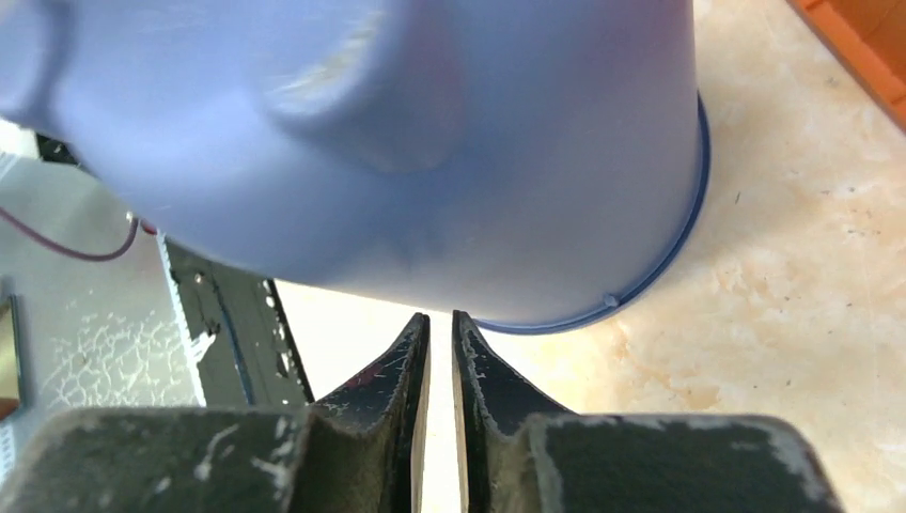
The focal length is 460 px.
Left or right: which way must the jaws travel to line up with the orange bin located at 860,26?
right
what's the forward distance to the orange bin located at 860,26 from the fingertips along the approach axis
approximately 19.4 cm
